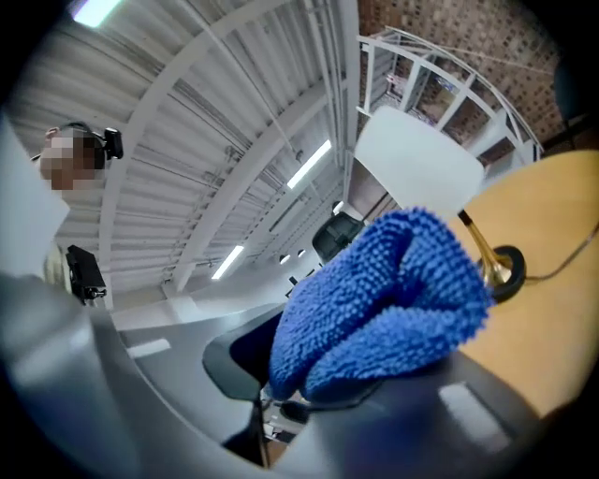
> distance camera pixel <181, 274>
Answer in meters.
Estimated at 2.389 m.
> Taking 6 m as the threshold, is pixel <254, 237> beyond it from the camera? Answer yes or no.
No
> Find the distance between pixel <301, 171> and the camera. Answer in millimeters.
Roughly 2466 mm.
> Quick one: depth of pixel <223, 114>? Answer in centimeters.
It's roughly 128.6 cm from the lens.
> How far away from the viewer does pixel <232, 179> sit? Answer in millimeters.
Maybe 2009 mm.
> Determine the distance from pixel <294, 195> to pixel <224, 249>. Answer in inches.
Approximately 95.0 in.
